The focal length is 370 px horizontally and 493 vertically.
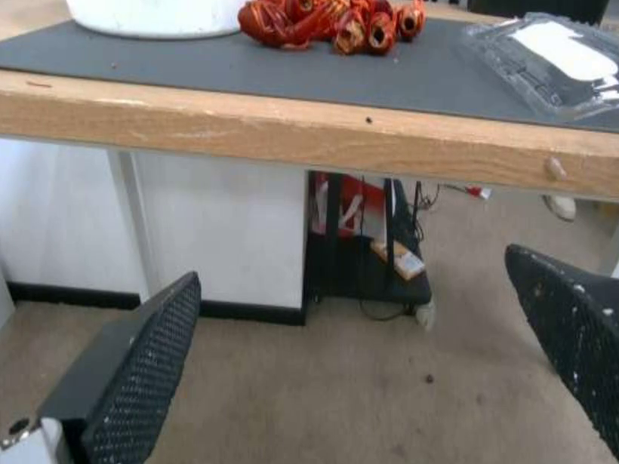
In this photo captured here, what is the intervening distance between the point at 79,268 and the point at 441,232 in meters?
1.386

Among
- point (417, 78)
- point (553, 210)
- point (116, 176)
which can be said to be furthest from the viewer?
point (553, 210)

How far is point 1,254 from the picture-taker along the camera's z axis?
3.856 ft

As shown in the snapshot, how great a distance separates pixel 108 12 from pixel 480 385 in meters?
1.105

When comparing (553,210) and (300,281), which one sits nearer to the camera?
(300,281)

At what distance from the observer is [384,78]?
0.298 meters

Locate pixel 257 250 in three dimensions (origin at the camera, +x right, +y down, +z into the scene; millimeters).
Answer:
(-153, 43, 1080)

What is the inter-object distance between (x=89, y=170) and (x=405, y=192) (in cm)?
121.4

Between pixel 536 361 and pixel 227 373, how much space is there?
37.61 inches

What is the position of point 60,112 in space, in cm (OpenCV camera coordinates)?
(-15.2, -5.5, 22.5)

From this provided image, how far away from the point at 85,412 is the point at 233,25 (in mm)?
342

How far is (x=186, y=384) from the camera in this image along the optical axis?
1005 millimetres

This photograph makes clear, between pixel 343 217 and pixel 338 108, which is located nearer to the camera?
pixel 338 108

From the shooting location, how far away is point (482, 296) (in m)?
1.319

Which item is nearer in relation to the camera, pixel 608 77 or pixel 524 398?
pixel 608 77

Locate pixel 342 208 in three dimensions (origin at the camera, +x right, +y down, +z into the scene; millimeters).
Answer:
(105, -55, 1187)

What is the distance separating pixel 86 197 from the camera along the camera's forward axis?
3.512 ft

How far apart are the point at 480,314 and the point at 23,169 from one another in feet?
4.798

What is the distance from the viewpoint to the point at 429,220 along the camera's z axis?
1.654 metres

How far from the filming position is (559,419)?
38.95 inches

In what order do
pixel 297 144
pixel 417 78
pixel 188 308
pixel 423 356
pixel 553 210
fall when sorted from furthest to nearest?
pixel 553 210
pixel 423 356
pixel 417 78
pixel 297 144
pixel 188 308

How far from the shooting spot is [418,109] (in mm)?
250

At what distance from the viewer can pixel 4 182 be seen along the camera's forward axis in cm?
106.7
